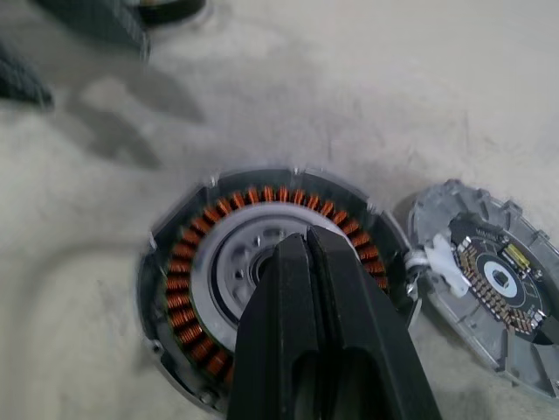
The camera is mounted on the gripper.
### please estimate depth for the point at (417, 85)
23.3 cm.

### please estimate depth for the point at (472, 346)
11.6 cm.

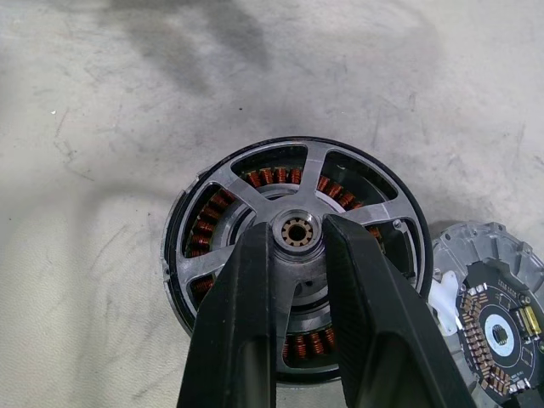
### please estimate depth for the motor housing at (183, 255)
11.1 cm.

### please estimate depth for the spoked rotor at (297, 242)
10.0 cm.

